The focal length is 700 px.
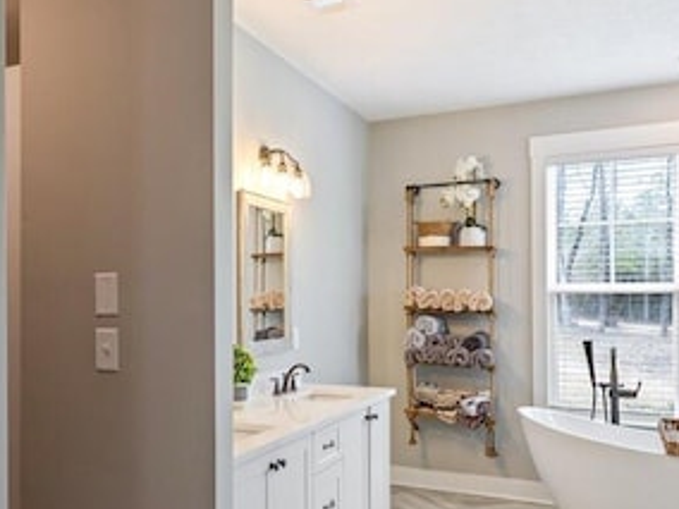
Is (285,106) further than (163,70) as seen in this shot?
Yes

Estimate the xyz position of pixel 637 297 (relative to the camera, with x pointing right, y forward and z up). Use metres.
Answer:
(1.82, 4.85, -0.29)

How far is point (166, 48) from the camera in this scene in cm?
197

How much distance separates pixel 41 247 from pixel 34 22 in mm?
714

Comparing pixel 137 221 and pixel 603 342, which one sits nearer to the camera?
pixel 137 221

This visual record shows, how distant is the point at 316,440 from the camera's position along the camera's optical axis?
2750mm

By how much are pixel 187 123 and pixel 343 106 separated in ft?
9.94

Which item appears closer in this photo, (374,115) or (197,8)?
(197,8)

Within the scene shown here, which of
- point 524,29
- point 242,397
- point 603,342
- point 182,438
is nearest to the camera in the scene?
point 182,438

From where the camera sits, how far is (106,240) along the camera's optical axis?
201 centimetres

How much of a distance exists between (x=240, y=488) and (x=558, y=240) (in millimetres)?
3438

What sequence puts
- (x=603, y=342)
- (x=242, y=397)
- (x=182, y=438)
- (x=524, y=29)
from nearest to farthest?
1. (x=182, y=438)
2. (x=242, y=397)
3. (x=524, y=29)
4. (x=603, y=342)

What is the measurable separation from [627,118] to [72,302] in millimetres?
3949

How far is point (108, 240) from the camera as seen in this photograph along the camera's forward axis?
201 cm

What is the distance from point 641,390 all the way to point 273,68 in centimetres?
304

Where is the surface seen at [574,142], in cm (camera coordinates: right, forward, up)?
(145, 492, 70)

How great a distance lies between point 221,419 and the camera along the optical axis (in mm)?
1895

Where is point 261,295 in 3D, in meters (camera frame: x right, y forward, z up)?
(-0.41, 3.52, -0.21)

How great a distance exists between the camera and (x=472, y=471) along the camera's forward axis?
496 cm

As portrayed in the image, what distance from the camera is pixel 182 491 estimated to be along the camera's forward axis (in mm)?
1870

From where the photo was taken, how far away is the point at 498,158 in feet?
16.7

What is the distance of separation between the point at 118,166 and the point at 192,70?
353 millimetres

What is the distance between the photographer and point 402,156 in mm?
5280
